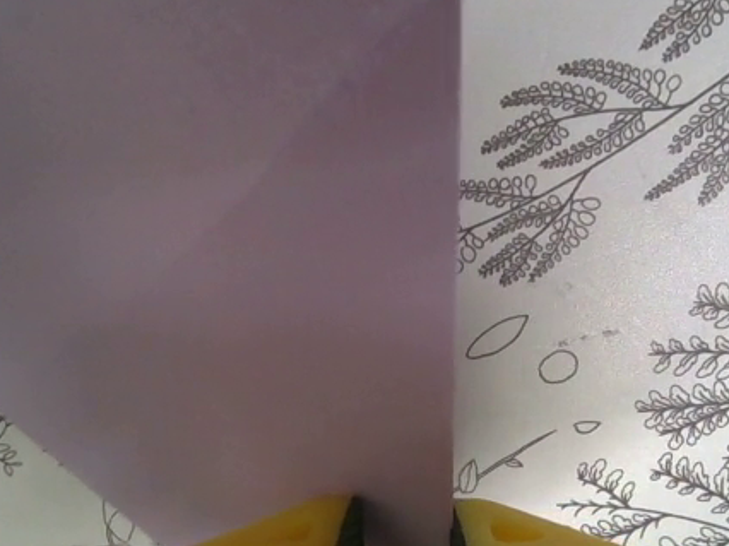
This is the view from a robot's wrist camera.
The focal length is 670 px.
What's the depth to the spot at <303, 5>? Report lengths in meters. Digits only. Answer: 0.092
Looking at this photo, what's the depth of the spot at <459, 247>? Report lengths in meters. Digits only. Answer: 0.103
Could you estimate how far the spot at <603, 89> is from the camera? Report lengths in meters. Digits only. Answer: 0.096
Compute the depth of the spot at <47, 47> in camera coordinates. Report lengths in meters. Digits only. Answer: 0.096
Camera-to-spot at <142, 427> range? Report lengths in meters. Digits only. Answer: 0.109
